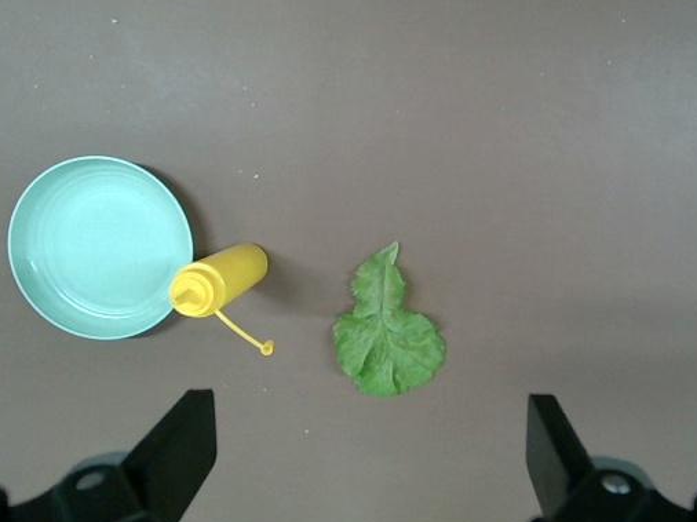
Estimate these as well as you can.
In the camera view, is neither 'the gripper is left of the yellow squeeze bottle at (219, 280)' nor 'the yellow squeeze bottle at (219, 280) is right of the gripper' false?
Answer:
no
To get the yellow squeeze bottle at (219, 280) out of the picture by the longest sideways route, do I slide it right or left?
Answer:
right
